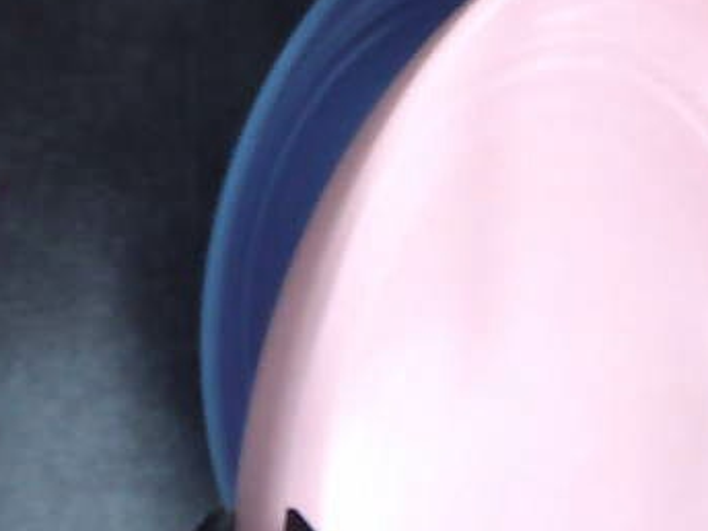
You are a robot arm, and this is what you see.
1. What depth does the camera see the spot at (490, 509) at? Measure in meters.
The spot at (490, 509) sits about 0.17 meters away.
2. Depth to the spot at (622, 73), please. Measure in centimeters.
Maybe 19 centimeters.
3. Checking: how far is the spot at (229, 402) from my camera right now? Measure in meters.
Close to 0.19 meters.
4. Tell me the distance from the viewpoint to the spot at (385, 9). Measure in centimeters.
Somewhere near 20 centimeters.
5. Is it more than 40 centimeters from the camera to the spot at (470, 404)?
No.
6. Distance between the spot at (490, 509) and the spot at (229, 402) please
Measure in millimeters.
Looks like 55 millimeters.
